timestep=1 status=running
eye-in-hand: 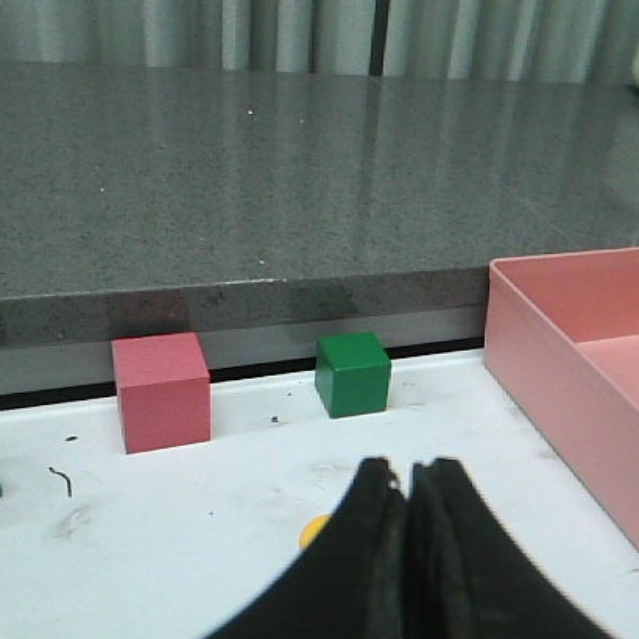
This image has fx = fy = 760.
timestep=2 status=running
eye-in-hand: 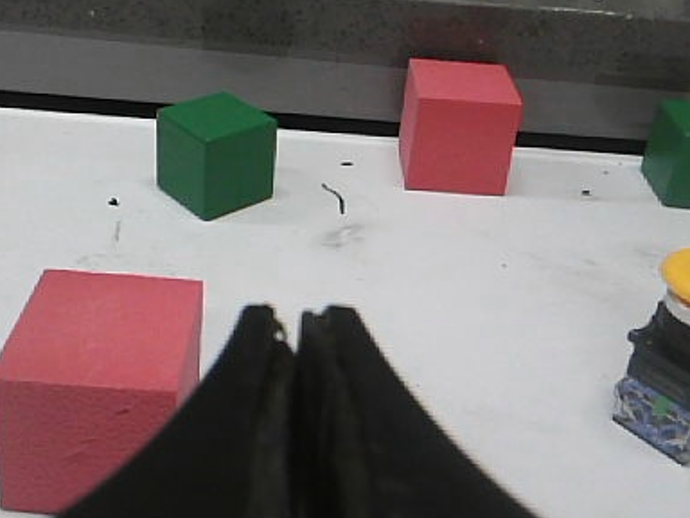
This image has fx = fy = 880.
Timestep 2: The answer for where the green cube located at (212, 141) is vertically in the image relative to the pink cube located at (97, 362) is up.
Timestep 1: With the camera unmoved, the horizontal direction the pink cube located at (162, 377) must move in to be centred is right.
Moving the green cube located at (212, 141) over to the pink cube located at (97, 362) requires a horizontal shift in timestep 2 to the left.
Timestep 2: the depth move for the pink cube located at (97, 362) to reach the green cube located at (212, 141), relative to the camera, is farther
